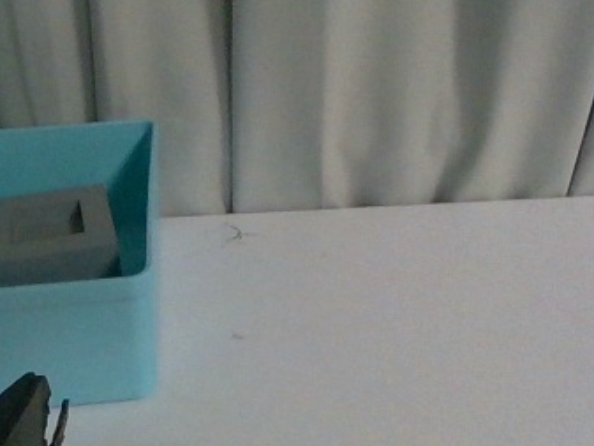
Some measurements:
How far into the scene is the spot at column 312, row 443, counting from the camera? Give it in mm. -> 423 millimeters.
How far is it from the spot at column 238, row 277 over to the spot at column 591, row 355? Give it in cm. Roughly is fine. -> 26 centimeters.
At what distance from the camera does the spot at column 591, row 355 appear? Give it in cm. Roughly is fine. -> 49 centimeters.
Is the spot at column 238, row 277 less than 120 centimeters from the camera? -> Yes.
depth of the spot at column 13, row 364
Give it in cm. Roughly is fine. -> 41 centimeters.
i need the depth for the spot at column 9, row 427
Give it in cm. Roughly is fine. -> 8 centimeters.
